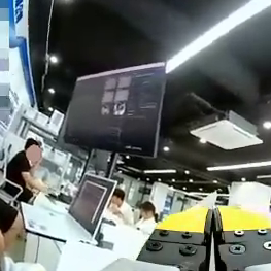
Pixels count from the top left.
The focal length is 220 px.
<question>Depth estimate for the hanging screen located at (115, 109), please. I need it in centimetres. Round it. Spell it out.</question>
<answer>Ninety centimetres.</answer>
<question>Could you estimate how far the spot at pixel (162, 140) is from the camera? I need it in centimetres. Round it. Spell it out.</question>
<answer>Five hundred nine centimetres.</answer>
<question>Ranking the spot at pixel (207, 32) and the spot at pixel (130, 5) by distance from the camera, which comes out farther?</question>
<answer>The spot at pixel (130, 5).</answer>
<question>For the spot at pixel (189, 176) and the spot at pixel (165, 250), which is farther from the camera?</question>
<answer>The spot at pixel (189, 176).</answer>
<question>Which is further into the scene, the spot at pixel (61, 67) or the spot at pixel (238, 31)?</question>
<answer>The spot at pixel (61, 67).</answer>
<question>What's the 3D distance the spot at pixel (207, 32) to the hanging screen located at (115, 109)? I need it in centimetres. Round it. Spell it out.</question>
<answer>One hundred thirty-three centimetres.</answer>
